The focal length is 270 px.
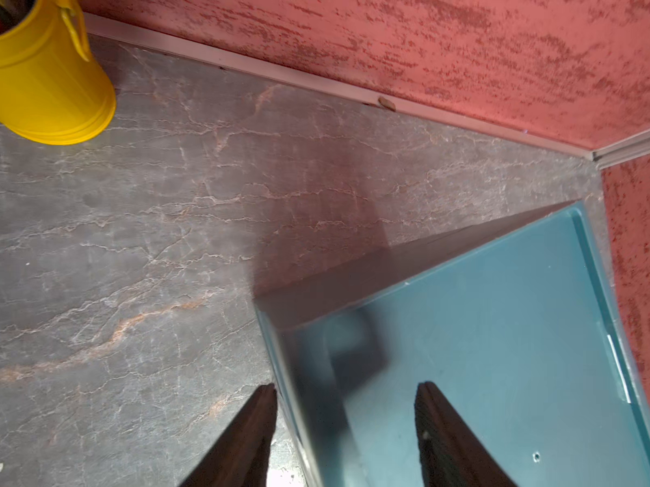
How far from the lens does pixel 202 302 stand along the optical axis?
0.961 feet

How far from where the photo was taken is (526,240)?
0.140m

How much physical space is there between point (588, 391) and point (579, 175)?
550 mm

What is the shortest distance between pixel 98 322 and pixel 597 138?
85.6 cm

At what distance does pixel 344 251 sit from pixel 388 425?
0.244 m

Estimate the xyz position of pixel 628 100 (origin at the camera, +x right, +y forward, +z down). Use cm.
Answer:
(49.8, 40.6, -22.0)

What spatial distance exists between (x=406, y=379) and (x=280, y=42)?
37.1 cm

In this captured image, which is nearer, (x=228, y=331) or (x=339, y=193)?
(x=228, y=331)

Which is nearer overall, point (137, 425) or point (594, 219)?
point (137, 425)

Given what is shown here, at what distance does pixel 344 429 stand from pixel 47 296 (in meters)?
0.298

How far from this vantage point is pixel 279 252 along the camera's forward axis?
0.321m

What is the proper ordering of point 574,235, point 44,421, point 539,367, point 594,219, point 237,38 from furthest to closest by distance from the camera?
point 594,219 > point 237,38 > point 44,421 > point 574,235 > point 539,367

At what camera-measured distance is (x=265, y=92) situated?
339mm

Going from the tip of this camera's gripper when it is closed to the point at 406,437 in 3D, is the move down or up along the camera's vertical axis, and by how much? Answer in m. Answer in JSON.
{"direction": "down", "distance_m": 0.023}

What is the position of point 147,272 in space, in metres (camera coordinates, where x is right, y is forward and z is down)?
(-0.172, 0.283, 0.027)

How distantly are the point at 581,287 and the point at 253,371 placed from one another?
11.39 inches

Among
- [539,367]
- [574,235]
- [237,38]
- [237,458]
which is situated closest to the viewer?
[237,458]

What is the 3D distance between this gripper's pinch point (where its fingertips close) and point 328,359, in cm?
1.3

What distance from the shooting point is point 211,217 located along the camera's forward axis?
0.306 meters

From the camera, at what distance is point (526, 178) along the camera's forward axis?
457mm

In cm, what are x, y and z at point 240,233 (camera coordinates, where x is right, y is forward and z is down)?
(-9.2, 31.2, -1.0)

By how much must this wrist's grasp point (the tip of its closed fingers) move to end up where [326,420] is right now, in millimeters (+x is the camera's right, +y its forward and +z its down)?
(-7, 1, 8)

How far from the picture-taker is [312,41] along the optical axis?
332 mm

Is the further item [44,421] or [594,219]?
[594,219]

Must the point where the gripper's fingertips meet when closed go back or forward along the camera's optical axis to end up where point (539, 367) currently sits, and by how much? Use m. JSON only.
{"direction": "forward", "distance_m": 0.037}

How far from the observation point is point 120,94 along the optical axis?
296 millimetres

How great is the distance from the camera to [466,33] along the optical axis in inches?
12.08
